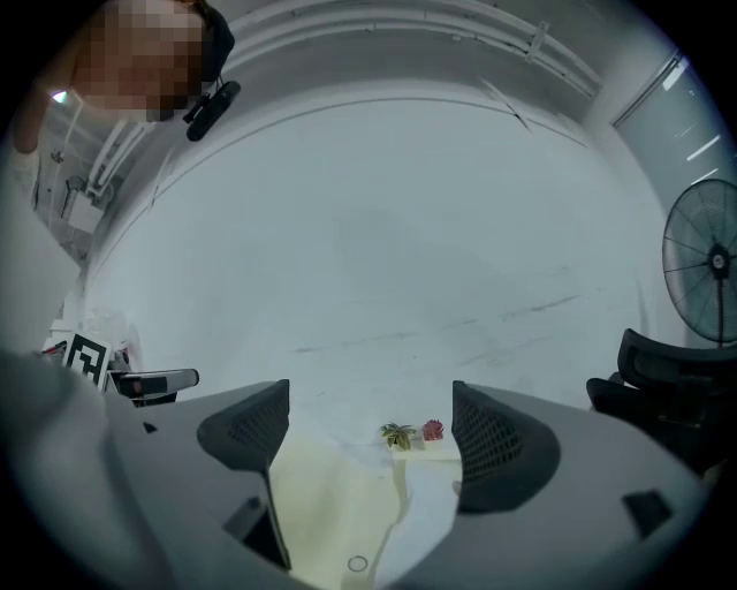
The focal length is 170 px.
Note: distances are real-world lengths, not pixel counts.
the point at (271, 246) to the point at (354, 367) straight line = 44.5 cm.
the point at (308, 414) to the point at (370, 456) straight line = 22.1 cm.
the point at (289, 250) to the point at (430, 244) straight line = 41.6 cm.
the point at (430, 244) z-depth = 46.8 cm.
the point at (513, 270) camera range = 44.1 cm.
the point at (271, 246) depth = 50.3 cm.
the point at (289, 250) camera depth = 49.6 cm.
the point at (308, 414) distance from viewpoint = 42.8 cm.
